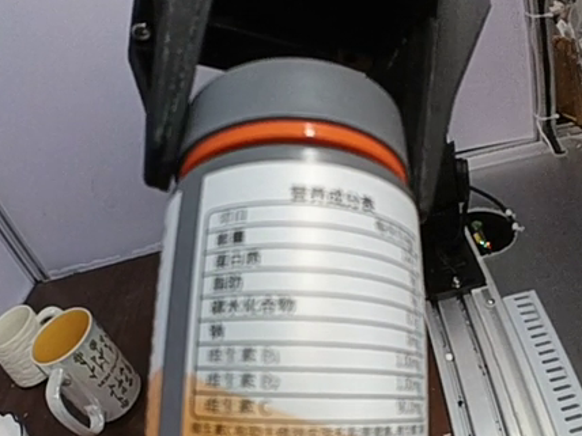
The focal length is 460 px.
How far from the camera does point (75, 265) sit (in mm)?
880

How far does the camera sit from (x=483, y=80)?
2.176 feet

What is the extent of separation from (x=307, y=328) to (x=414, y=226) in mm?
31

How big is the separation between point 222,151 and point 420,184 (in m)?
0.049

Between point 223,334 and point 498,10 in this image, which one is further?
point 498,10

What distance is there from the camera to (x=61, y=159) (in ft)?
2.455

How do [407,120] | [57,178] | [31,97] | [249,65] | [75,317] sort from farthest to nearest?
[57,178]
[31,97]
[75,317]
[407,120]
[249,65]

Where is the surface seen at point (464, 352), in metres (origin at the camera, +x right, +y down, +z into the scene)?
(0.175, 0.133, 0.424)

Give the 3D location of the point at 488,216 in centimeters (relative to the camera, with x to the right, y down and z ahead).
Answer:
(26.6, -0.5, 57.9)

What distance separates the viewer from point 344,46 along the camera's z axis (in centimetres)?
15.5

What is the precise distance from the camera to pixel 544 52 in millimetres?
613

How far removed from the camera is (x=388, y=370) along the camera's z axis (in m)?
0.062

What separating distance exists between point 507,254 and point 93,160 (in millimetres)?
670

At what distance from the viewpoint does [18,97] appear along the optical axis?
0.682 metres

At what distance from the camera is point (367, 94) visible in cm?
8.5

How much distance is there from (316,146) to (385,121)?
18 mm

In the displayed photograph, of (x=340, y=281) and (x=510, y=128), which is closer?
(x=340, y=281)

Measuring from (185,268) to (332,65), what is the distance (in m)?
0.046

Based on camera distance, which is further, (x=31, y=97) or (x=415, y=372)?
(x=31, y=97)

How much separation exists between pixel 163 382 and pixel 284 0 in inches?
4.75

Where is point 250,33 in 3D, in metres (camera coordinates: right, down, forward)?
(-0.013, -0.062, 0.146)

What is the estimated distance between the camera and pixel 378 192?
7.4 cm

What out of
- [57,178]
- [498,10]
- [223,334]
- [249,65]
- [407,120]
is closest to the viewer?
[223,334]
